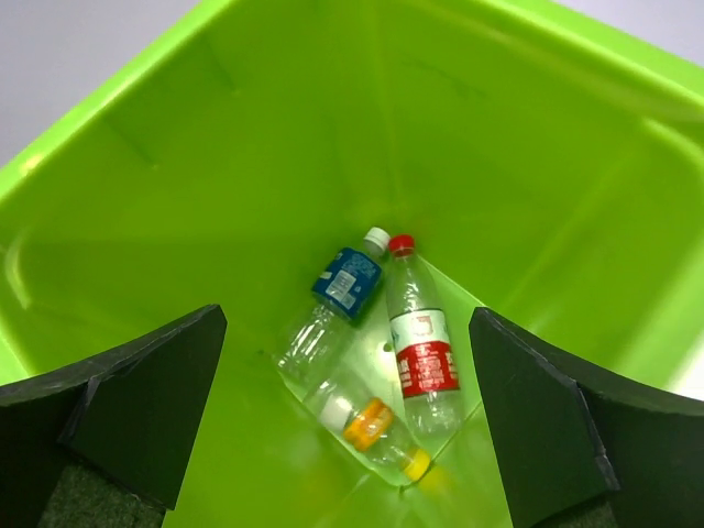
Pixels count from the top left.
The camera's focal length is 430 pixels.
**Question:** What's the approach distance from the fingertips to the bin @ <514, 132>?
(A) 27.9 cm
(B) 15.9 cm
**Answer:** B

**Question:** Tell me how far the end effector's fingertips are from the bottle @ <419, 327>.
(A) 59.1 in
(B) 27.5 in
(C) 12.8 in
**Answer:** C

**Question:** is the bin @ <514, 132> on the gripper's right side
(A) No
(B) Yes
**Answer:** B

